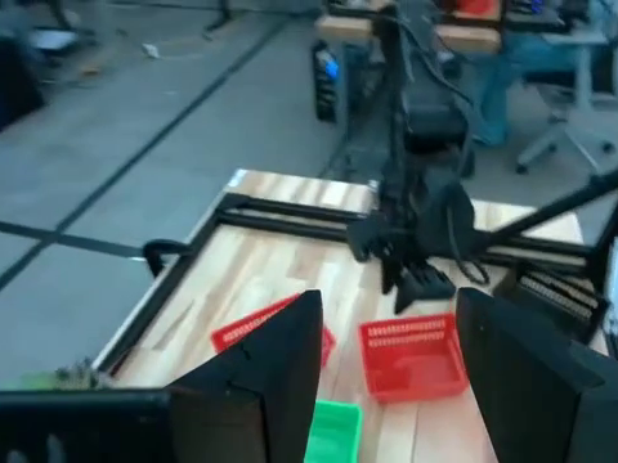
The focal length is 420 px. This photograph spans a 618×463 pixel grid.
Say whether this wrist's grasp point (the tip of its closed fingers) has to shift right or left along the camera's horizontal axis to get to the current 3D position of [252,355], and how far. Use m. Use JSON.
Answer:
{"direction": "left", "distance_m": 0.030}

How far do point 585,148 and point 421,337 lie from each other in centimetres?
262.3

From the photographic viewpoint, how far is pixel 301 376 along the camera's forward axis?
82 millimetres

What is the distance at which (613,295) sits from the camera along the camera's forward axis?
0.617 metres

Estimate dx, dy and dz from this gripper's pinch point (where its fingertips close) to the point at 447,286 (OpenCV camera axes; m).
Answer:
(0.142, 0.044, 0.370)

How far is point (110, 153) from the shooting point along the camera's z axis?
2932 millimetres

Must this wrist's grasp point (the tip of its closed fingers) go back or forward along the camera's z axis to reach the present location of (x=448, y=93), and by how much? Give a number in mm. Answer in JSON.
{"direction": "forward", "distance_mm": 347}

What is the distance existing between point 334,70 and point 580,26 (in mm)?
1392

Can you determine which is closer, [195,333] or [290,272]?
[195,333]

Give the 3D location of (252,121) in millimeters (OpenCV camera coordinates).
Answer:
(-406, -813, 3146)

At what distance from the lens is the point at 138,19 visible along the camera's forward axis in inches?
202.82

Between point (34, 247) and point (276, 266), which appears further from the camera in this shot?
point (34, 247)

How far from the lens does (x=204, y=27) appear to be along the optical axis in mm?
4792

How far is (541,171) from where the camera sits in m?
2.416

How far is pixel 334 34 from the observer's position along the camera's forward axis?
1.913 metres

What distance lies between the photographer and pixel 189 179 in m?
2.644

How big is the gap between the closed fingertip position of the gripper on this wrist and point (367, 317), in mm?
601

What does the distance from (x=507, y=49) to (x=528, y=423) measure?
2553 millimetres

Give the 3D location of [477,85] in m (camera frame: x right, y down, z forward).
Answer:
(1.014, -0.883, 2.431)

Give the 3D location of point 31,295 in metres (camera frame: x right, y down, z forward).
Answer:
(-1.258, 0.292, 2.016)

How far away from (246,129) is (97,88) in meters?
1.595

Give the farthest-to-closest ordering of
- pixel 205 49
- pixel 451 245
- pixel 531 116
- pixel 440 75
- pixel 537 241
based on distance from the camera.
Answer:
1. pixel 205 49
2. pixel 531 116
3. pixel 537 241
4. pixel 440 75
5. pixel 451 245

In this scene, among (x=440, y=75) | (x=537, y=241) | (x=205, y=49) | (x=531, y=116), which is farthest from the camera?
(x=205, y=49)

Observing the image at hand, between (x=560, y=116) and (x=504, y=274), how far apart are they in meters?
2.435

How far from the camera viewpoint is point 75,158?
2.917 metres

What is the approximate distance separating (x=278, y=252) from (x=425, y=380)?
0.369 meters

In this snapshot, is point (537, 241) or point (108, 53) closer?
point (537, 241)
